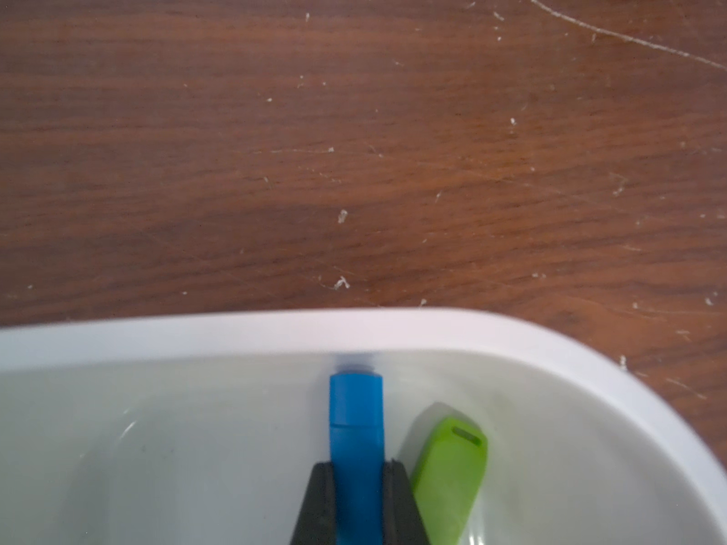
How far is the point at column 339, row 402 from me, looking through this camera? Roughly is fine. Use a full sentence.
From where the picture was taken, the point at column 339, row 402 is about 9 centimetres away.
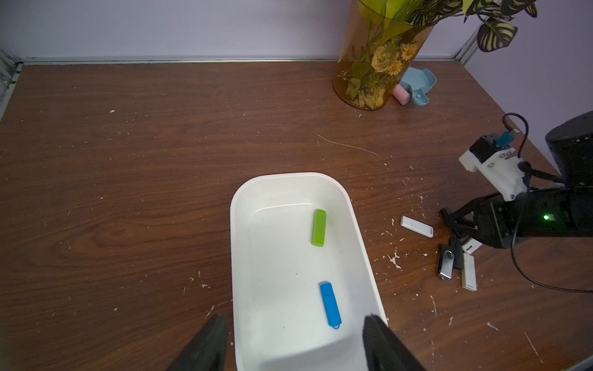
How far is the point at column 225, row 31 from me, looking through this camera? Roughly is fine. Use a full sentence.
From where the picture was taken, the point at column 225, row 31 is about 47 centimetres away.
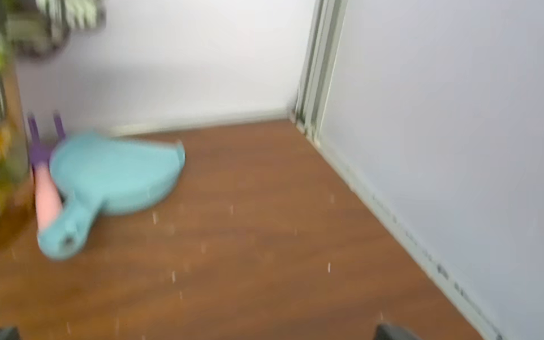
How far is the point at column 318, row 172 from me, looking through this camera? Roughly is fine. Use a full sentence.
From where the picture was taken, the point at column 318, row 172 is about 47 centimetres away.
